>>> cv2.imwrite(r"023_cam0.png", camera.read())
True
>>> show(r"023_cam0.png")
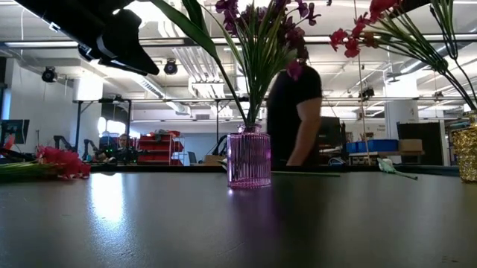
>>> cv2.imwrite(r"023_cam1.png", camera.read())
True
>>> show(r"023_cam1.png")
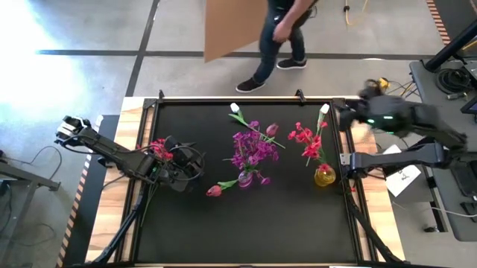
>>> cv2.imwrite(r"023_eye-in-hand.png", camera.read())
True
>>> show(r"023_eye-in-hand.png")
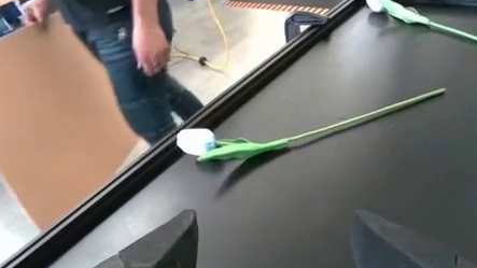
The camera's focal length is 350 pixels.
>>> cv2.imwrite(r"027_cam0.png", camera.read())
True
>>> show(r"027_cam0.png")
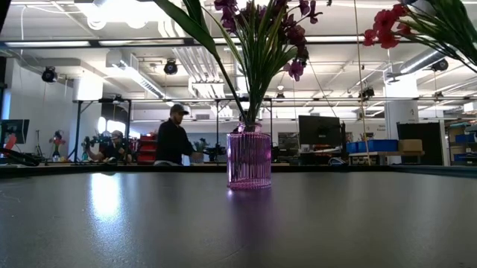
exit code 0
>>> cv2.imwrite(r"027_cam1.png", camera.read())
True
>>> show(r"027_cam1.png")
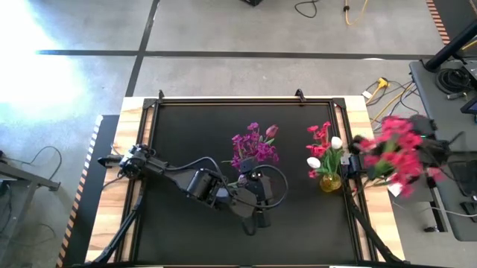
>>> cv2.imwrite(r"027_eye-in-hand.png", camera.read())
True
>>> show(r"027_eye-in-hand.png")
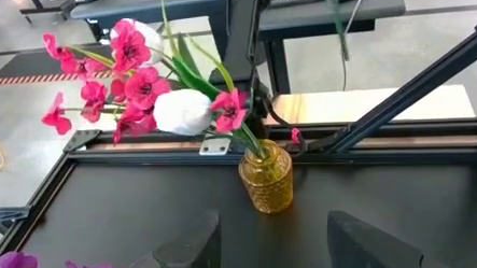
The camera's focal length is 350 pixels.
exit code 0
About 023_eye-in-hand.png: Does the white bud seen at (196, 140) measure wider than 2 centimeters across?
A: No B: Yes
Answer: B: Yes
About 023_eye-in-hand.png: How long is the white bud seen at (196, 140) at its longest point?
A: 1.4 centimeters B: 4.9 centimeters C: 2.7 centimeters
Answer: B: 4.9 centimeters
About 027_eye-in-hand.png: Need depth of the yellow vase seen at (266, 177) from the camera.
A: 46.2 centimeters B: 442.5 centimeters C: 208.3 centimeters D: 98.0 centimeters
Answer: A: 46.2 centimeters
